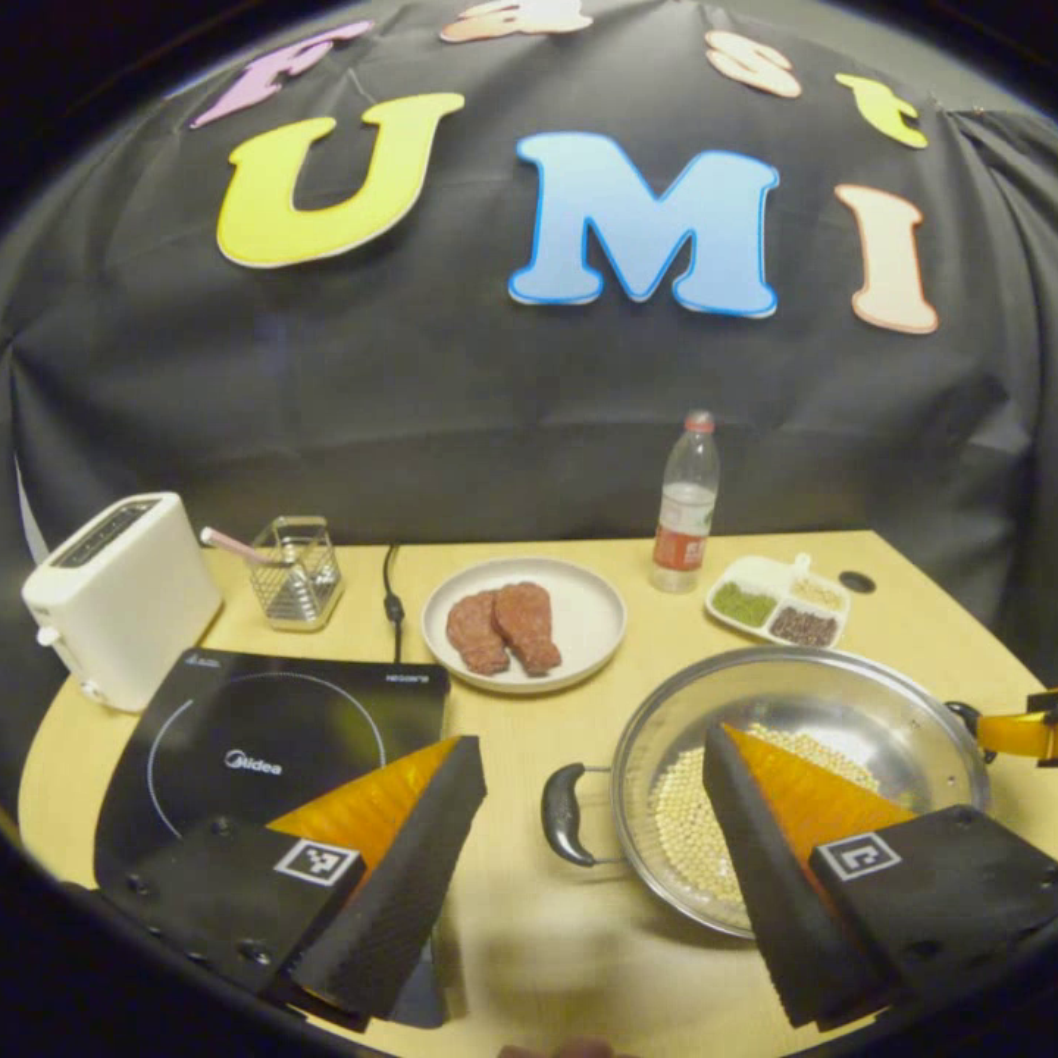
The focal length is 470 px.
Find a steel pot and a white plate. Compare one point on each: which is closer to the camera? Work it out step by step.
Steel pot: pixel (795, 688), depth: about 34.5 cm
White plate: pixel (587, 604), depth: about 51.2 cm
Comparison: 34.5 < 51.2
Closer to the camera: steel pot
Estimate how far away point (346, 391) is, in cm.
49.6
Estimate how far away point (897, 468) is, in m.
0.615
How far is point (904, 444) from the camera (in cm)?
58.7
